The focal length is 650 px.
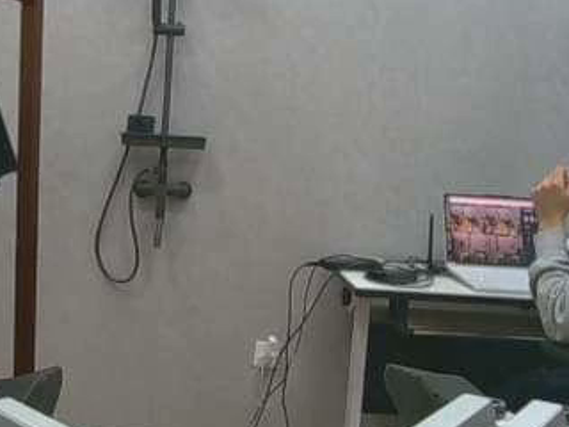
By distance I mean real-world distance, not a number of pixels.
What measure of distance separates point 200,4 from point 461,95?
901 millimetres

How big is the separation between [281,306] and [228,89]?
2.447 feet

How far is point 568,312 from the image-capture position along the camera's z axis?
4.682 feet

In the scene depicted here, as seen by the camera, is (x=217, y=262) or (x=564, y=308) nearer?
(x=564, y=308)

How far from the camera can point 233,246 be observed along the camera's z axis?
2.161m

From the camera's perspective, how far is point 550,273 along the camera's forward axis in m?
1.495

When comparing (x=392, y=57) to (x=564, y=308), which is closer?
(x=564, y=308)

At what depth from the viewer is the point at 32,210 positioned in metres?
1.408

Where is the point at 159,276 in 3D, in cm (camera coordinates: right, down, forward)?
(-42.5, 21.2, 213.6)

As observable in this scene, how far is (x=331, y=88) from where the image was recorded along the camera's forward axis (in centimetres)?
214.7

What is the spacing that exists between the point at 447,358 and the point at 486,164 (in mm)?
694

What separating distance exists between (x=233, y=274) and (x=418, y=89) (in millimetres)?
856

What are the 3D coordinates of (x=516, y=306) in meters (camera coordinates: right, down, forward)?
(0.591, 0.242, 1.799)

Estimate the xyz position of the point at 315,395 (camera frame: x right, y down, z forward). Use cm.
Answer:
(9.5, 61.5, 223.3)

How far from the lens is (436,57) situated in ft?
7.179

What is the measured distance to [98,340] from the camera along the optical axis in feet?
6.998

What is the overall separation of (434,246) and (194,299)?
0.815 meters

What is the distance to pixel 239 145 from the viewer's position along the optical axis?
2.124m

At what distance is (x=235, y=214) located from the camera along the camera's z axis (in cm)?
214.9

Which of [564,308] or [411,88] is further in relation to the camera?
[411,88]

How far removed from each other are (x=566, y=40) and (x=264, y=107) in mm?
1004
